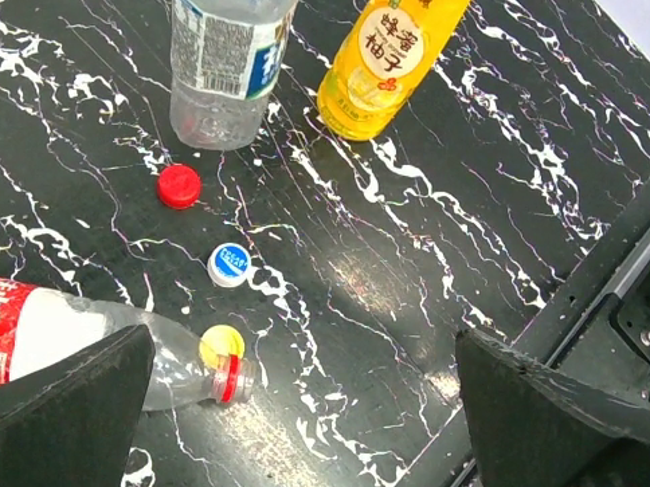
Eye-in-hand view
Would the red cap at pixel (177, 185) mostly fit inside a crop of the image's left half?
yes
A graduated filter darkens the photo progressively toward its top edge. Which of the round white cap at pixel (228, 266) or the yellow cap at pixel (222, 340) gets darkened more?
the round white cap
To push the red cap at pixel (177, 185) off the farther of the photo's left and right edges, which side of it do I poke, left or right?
left
